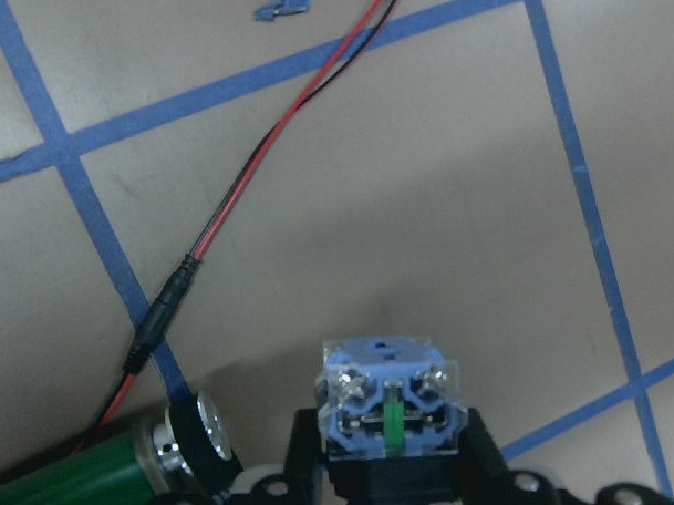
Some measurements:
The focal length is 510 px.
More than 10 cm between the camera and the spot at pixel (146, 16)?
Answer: Yes
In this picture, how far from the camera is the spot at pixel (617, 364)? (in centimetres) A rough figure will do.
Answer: About 31 cm
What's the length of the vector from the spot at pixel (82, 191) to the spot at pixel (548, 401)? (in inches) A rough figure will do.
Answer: About 11 in
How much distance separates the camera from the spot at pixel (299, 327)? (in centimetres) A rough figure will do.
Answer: About 26 cm
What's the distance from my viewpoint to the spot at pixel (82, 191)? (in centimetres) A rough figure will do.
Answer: About 23 cm
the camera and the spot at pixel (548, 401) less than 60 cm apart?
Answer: Yes
